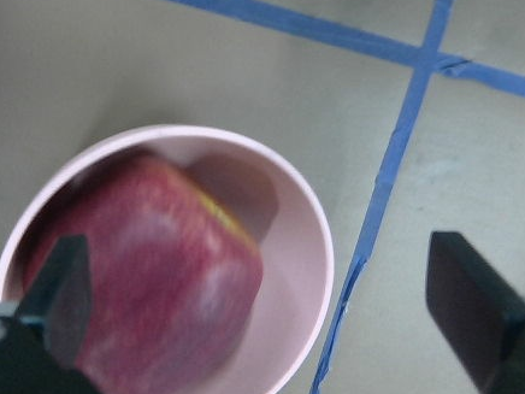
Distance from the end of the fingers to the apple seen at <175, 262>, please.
5.1 cm
